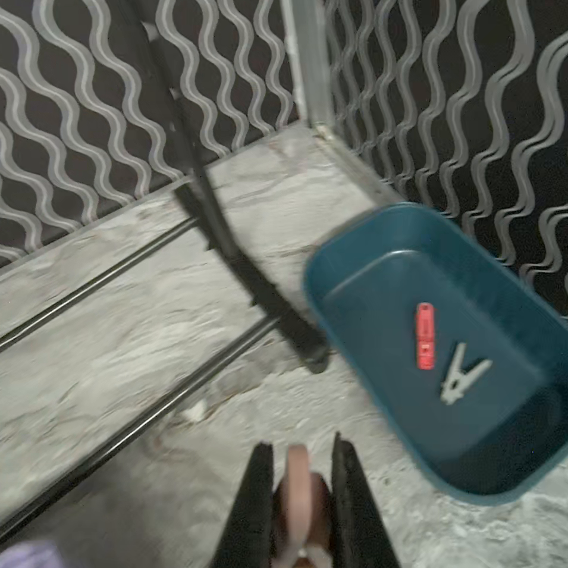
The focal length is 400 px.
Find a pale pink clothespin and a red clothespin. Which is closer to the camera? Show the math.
Pale pink clothespin: at (300, 485), depth ≈ 7.4 cm
Red clothespin: at (424, 336), depth ≈ 39.5 cm
Compare the depths: 7.4 < 39.5
Closer: pale pink clothespin
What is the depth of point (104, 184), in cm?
61.9
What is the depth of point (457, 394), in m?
0.364
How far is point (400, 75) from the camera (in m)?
0.427
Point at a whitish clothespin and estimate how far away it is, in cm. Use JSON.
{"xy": [464, 379], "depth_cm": 37.0}
